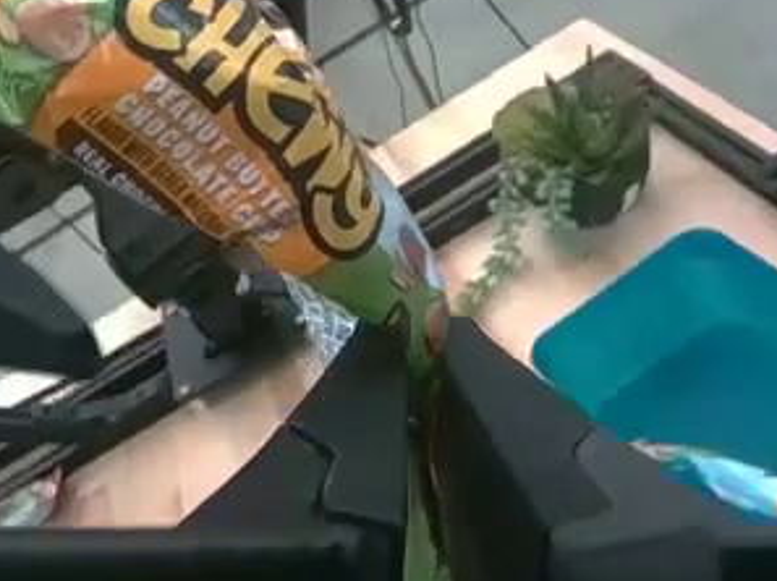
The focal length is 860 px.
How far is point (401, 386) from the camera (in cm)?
8.4
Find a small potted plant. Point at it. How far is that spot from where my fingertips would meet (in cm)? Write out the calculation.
Where the fingertips would meet: pixel (412, 352), depth ≈ 10.9 cm
Small potted plant: pixel (571, 132), depth ≈ 55.0 cm
Ahead = object depth - fingertip depth = 55.0 - 10.9 = 44.1 cm
Right of the fingertips ≈ 14.6 cm
Down from the fingertips ≈ -6.7 cm
Distance = √(ahead² + right² + down²) = √(44.1² + 14.6² + (-6.7)²) = 46.9 cm
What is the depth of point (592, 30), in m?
0.778
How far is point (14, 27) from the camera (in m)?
0.080
